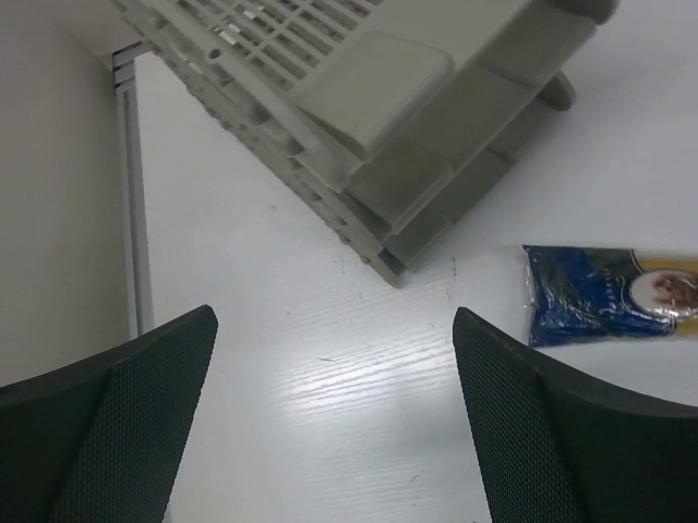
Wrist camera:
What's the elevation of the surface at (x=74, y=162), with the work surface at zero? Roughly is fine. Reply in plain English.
Its height is 4 cm.
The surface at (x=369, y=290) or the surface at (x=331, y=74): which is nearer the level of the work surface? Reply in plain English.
It's the surface at (x=369, y=290).
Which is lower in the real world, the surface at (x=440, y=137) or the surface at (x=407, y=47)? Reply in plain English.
The surface at (x=440, y=137) is lower.
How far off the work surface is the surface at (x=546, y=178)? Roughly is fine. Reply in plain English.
Its height is 0 cm.
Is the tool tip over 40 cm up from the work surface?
No
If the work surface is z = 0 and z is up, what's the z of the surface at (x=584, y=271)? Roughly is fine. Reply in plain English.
It's 3 cm up.
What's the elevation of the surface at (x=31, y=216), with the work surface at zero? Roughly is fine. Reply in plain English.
It's 10 cm up.
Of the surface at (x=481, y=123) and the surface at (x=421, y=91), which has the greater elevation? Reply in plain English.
The surface at (x=421, y=91) is higher.
